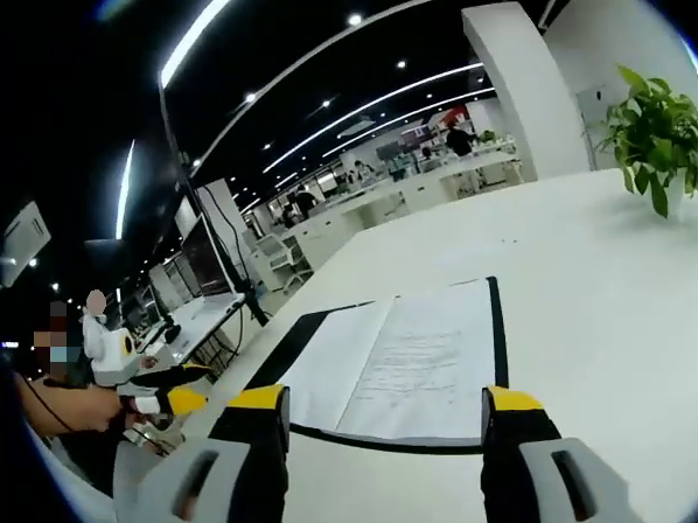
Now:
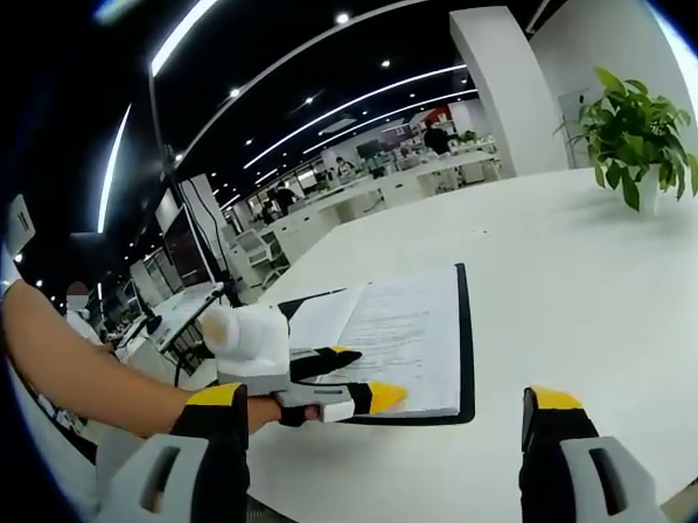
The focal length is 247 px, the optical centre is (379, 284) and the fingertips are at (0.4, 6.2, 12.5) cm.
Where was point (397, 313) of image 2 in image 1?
[428, 332]
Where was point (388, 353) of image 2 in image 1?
[419, 376]
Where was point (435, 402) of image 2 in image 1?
[471, 430]
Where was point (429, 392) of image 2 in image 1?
[463, 420]
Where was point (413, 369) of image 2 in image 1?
[447, 395]
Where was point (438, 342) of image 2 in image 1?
[472, 366]
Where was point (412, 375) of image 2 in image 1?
[446, 401]
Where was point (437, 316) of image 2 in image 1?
[470, 337]
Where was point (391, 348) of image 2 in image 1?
[423, 371]
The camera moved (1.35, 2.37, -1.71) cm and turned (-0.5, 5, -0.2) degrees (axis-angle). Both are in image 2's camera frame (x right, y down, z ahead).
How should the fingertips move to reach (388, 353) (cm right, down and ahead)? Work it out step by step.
In image 1: (419, 376)
Lens distortion: too large to triangulate
Estimated depth ≈ 31.7 cm
Right of the camera ≈ 1.1 cm
Down from the camera ≈ 9.1 cm
Offset = (right, down, depth) − fingertips = (1.1, 9.1, 31.7) − (0.4, 6.2, 12.5) = (0.7, 2.9, 19.2) cm
Between the fingers? no
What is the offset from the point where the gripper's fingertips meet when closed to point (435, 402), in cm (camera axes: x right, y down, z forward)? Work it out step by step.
In image 1: (471, 430)
Lens distortion: too large to triangulate
Estimated depth ≈ 22.3 cm
Right of the camera ≈ 5.6 cm
Down from the camera ≈ 11.8 cm
Offset = (right, down, depth) − fingertips = (5.6, 11.8, 22.3) − (0.4, 6.2, 12.5) = (5.2, 5.6, 9.8) cm
Between the fingers? no
